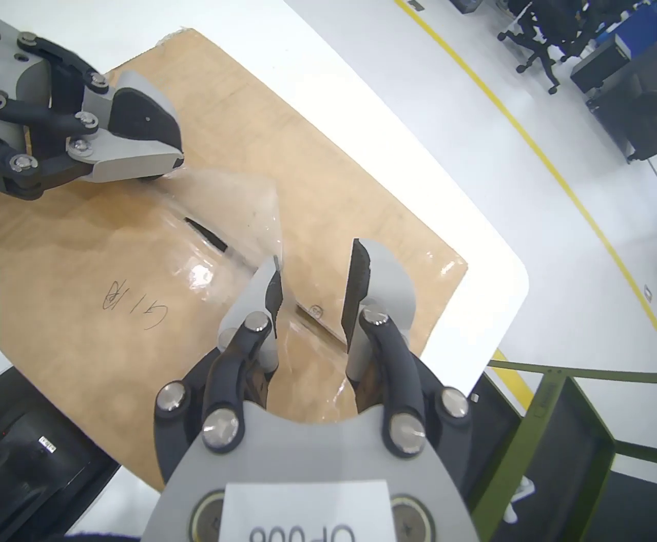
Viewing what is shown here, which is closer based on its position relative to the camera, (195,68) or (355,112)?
(195,68)

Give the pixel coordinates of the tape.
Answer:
[517,126]

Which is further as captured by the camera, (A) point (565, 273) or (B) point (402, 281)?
(A) point (565, 273)

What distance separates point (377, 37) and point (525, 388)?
6.891 ft

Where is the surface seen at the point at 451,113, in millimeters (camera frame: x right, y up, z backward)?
(827, 910, -1426)

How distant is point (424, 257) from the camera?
0.630 ft

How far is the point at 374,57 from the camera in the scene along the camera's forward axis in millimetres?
1367

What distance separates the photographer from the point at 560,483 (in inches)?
22.68

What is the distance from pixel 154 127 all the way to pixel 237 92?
3.41 inches

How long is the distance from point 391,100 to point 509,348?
143.0cm

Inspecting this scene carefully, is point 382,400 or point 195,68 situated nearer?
point 382,400

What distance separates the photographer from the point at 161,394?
6.9 centimetres

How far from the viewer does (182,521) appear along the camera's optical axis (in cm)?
4.4

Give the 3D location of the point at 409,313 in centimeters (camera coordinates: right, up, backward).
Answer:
(3.4, -1.8, -8.8)

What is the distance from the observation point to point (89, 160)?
4.34 inches

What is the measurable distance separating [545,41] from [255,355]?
322.1 centimetres

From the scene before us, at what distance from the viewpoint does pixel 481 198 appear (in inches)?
52.05

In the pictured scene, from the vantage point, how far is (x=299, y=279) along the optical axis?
0.525ft
